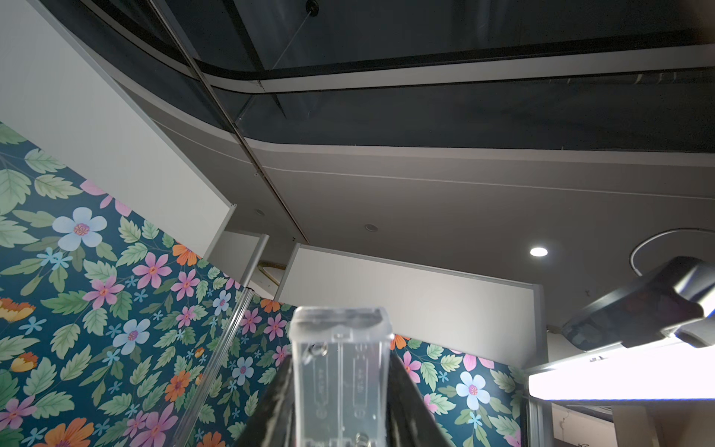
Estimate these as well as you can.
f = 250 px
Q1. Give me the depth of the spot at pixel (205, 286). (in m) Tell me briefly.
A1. Depth: 0.85 meters.

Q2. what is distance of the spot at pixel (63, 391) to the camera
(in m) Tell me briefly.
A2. Roughly 0.55 meters from the viewpoint.

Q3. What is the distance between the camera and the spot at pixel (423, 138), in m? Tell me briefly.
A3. About 1.56 meters from the camera.

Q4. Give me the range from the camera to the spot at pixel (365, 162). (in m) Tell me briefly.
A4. 1.62 meters.

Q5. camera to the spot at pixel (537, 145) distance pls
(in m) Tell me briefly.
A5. Close to 1.34 meters.

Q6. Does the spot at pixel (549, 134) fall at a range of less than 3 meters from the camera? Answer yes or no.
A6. Yes

